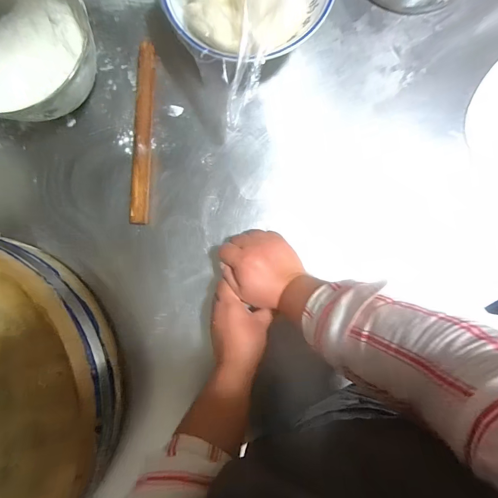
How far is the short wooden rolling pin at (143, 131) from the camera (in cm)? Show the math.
Edges: (148, 40), (138, 224)
Physical size ≈ 27.5 cm
Apparent size = √((148 − 138)² + (224 − 40)²) = 184 px
Focal length ≈ 300 px
Depth = focal length × physical size / apparent size = 300 × 27.5 / 184 = 44.8 cm
